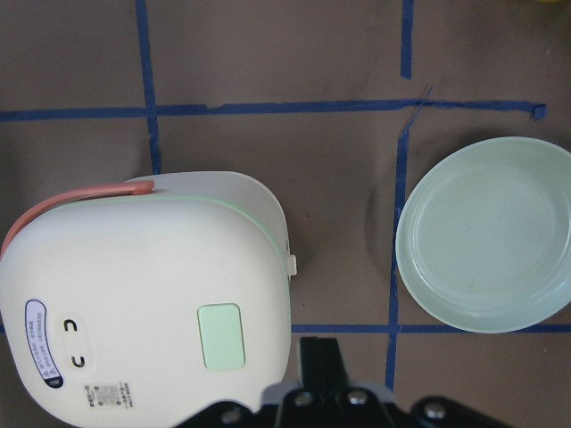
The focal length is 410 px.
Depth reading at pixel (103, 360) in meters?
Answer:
approximately 0.262 m
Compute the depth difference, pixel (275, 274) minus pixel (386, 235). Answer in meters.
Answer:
approximately -0.166 m
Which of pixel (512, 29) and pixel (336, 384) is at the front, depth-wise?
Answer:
pixel (336, 384)
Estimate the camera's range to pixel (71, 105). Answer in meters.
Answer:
approximately 0.404 m
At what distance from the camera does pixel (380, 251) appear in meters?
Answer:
approximately 0.432 m
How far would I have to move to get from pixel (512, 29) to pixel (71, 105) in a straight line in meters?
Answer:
approximately 0.421 m
